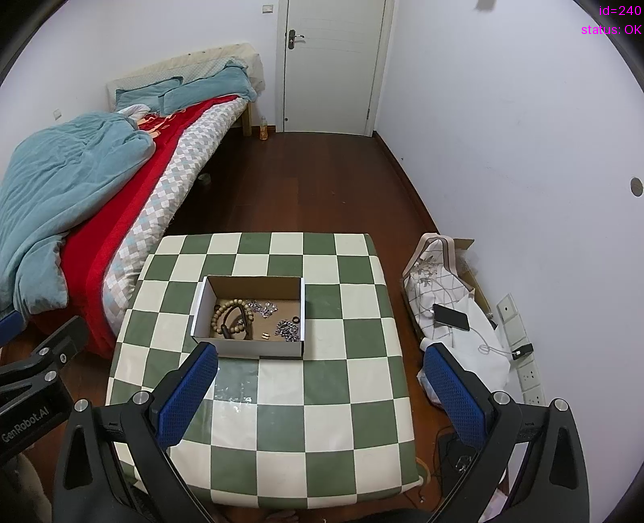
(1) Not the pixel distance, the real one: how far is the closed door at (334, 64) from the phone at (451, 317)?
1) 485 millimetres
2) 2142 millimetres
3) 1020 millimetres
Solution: 2
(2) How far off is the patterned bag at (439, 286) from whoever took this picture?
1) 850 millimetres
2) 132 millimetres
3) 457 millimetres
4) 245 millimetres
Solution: 1
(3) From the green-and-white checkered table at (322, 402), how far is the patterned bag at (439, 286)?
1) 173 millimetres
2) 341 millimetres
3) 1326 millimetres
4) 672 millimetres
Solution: 4
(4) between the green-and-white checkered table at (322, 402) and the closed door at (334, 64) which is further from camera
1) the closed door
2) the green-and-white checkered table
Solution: 1
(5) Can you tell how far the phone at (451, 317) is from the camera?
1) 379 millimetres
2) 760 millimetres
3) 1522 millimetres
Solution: 2
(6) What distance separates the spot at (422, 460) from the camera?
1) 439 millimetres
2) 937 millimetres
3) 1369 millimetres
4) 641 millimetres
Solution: 4
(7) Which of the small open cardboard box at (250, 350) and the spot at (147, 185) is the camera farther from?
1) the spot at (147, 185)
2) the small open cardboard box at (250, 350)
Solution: 1
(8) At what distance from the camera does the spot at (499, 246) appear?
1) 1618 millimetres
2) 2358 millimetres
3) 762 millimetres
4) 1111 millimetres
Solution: 3
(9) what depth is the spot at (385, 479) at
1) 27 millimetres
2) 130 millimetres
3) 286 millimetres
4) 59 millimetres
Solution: 3
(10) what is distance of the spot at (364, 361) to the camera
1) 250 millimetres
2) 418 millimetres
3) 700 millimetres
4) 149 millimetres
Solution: 2
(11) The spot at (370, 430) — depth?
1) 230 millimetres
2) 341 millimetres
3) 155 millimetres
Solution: 2
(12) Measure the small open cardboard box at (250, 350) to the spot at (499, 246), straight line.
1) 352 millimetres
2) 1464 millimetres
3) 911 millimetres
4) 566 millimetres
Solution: 3
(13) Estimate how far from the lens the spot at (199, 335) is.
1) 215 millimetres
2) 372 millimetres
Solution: 2
